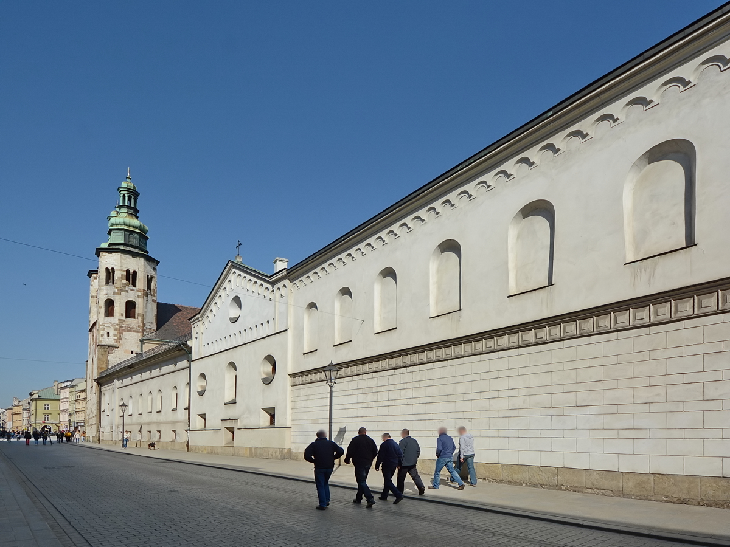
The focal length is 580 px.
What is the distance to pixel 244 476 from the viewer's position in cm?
1823

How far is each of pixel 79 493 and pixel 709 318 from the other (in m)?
14.1

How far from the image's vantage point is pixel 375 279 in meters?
20.8

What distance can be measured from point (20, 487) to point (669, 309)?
53.5 ft

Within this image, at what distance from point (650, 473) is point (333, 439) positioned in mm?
12877

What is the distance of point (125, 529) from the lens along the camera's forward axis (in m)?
9.01

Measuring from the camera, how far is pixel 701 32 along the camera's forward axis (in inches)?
434

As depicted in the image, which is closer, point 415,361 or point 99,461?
point 415,361

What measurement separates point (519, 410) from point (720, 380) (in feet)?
15.9

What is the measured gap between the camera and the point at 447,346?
54.9 feet

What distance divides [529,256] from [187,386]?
2910 cm

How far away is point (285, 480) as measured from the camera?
17016 mm

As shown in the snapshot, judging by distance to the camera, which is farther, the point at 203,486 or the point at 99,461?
the point at 99,461

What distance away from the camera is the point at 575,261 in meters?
13.2

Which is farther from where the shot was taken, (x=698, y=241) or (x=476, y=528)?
(x=698, y=241)

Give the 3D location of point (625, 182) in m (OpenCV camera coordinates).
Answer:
(5.51, -1.92, 12.36)

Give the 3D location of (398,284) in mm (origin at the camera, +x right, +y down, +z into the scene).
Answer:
(1120, 353, 19391)

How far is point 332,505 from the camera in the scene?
1158cm

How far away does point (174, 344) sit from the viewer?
1578 inches

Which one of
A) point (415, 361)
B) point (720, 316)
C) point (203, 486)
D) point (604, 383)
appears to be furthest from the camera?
point (415, 361)

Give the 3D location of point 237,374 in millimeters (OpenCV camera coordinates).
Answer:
(-6657, 5259, 30547)

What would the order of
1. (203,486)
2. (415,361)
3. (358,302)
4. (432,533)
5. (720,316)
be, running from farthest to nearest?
(358,302) > (415,361) > (203,486) > (720,316) > (432,533)

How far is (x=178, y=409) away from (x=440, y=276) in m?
27.0
